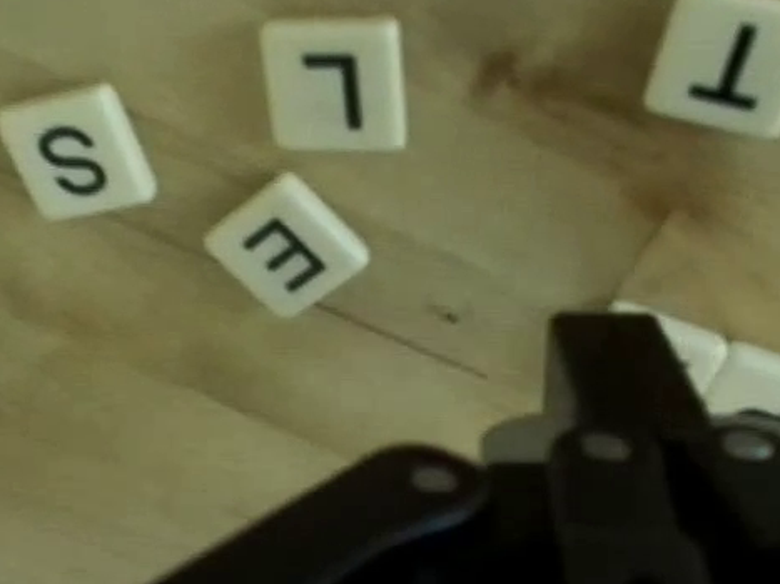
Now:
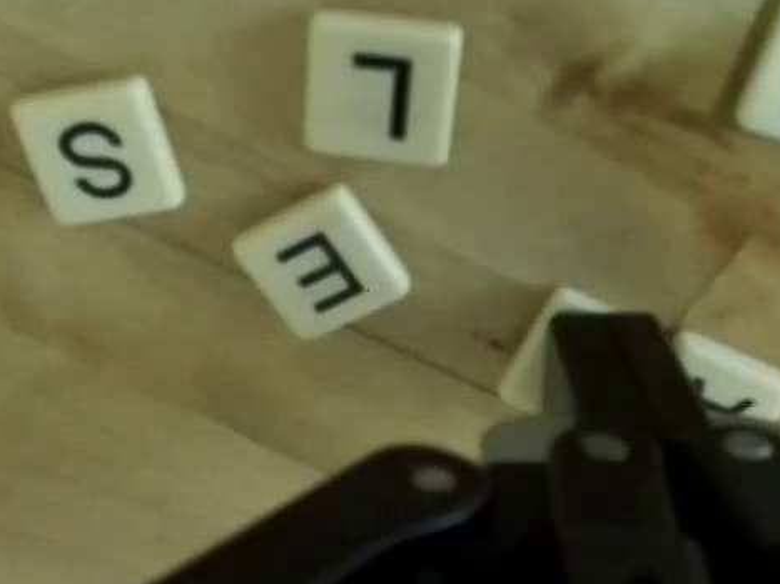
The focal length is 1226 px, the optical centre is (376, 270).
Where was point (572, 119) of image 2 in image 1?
[497, 107]
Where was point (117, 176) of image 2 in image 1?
[92, 174]
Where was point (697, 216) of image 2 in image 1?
[621, 192]
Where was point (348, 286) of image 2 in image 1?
[311, 267]
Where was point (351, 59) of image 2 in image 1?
[301, 59]
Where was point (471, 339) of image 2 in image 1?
[428, 313]
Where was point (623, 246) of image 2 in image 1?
[556, 222]
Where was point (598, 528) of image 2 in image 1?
on the gripper
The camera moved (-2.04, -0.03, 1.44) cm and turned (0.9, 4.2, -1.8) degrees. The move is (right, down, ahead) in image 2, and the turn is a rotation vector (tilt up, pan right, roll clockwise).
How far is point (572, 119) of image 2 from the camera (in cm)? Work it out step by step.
In image 1: (497, 107)
Lens distortion: small
With the camera's turn undone = (497, 107) rotated by (-0.9, -4.2, 1.8) degrees = (411, 130)
Shift in x = 411 - 572 = -161 px
Pixels from centre = 411 - 376 = 35 px
Depth = (focal length * move right - pixels from centre * move ahead) / shift = (1226 * (-2.04) - 35 * 1.44) / (-161) = (-2501.04 - 50.4) / (-161) = -2551.44 / (-161) = 15.8 cm
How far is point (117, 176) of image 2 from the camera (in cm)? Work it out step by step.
In image 1: (92, 174)
Lens distortion: small
With the camera's turn undone = (92, 174) rotated by (-0.9, -4.2, 1.8) degrees = (-1, 181)
Shift in x = -1 - 117 = -118 px
Pixels from centre = -1 - 376 = -377 px
Depth = (focal length * move right - pixels from centre * move ahead) / shift = (1226 * (-2.04) - (-377) * 1.44) / (-118) = (-2501.04 - (-542.88)) / (-118) = -1958.16 / (-118) = 16.6 cm
